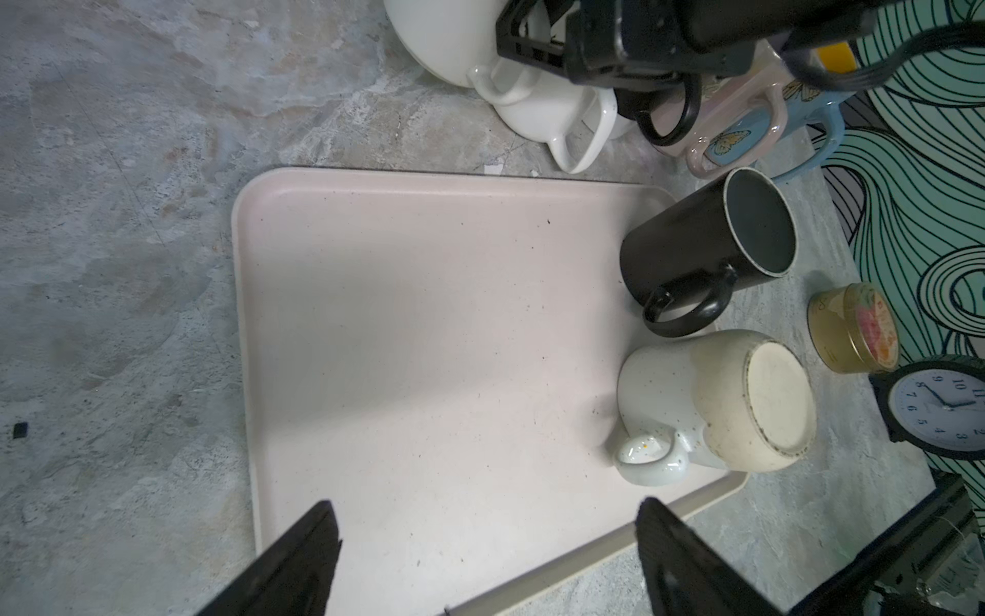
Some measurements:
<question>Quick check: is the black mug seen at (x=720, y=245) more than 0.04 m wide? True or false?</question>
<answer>true</answer>
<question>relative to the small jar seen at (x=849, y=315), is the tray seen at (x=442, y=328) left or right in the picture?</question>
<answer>left</answer>
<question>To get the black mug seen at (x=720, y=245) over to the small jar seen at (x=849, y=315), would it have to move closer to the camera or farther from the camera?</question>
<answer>farther</answer>
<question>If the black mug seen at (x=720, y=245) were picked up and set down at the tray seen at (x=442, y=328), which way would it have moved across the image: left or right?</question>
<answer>left</answer>
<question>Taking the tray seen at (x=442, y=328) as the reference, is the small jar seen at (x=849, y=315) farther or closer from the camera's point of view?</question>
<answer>farther</answer>
